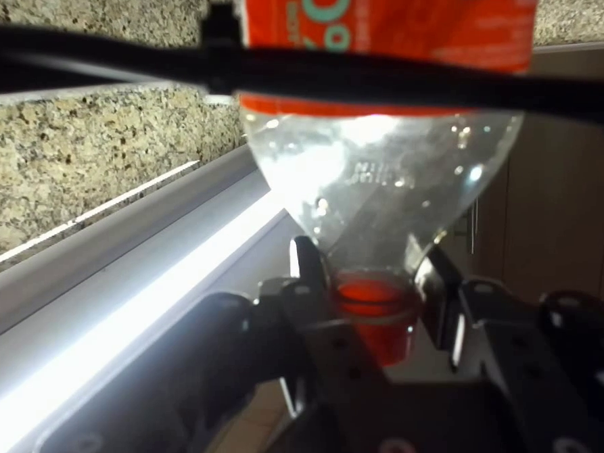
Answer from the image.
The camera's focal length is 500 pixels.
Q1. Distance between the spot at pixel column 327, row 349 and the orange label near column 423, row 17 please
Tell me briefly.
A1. Around 0.065 meters, point to point.

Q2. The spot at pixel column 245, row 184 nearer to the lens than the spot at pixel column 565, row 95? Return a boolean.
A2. False

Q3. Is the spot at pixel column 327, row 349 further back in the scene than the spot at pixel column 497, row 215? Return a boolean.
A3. False

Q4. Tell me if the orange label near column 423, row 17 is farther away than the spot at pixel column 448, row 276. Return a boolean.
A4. False

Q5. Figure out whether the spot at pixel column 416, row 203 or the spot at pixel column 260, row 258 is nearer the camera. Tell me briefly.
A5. The spot at pixel column 416, row 203 is in front.

